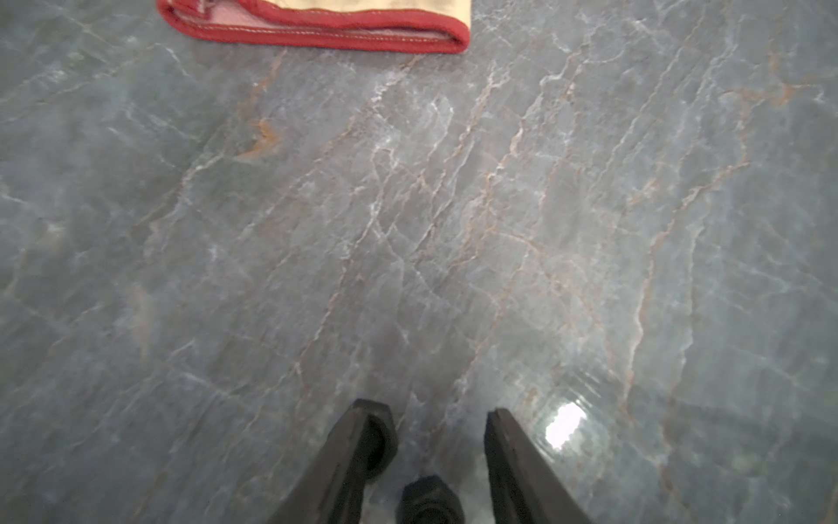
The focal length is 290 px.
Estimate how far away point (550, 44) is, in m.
0.145
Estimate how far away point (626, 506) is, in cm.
11.0
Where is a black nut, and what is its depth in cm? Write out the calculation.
Position in the image: (429, 505)
Endpoints: (401, 499), (458, 499)
Size in pixels = 458 - 401 = 57 px
Physical size ≈ 1.9 cm
Depth = focal length * physical size / size in pixels = 290 * 1.9 / 57 = 9.7 cm
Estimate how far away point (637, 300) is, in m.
0.124
